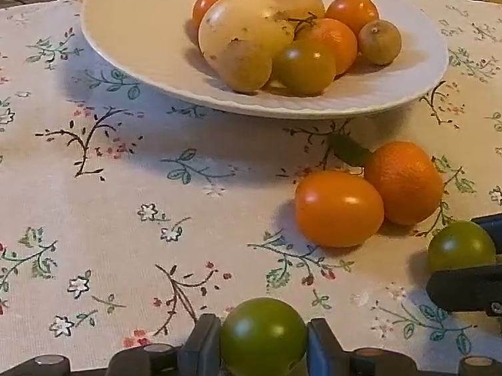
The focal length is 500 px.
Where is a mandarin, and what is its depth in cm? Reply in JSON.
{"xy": [405, 183], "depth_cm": 20.3}
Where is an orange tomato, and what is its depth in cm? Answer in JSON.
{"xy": [338, 208], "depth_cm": 19.5}
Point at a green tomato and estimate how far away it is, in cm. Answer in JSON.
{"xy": [265, 340], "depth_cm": 14.1}
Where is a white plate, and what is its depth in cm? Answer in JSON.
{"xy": [117, 25], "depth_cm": 25.3}
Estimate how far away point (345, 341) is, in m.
0.18
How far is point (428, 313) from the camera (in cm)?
19.0
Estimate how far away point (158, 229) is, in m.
0.20
